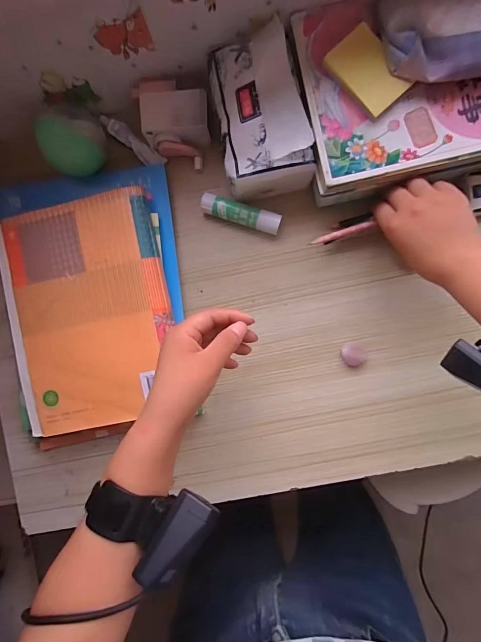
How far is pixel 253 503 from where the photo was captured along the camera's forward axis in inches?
53.18

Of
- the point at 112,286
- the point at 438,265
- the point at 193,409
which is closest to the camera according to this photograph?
the point at 193,409

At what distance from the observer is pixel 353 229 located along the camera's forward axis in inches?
15.88

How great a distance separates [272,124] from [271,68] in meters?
0.054

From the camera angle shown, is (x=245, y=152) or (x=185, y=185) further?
(x=185, y=185)

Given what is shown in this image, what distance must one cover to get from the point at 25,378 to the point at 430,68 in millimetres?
539

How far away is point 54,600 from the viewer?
10.06 inches

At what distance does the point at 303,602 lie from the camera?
0.392 m

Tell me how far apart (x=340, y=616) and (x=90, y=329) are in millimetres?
427

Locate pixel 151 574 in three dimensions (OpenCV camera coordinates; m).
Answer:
(-0.066, 0.187, 0.256)

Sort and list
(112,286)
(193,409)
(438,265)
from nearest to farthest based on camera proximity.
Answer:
(193,409)
(438,265)
(112,286)

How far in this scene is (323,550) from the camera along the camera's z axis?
55.7 cm

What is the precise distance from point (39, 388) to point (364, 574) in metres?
0.495

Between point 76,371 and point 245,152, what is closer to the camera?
point 245,152

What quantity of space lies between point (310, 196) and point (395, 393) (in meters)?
0.261

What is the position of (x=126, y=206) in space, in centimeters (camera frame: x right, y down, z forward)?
(-12.9, -13.0, 40.6)

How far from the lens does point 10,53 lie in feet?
1.387

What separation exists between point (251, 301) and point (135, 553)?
0.278m

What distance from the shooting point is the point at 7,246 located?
0.426m

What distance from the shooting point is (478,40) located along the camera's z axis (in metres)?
0.324

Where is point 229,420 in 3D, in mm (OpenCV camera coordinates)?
(-14, 124, 437)

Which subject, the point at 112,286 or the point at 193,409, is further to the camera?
the point at 112,286

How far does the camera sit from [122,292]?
1.344 ft
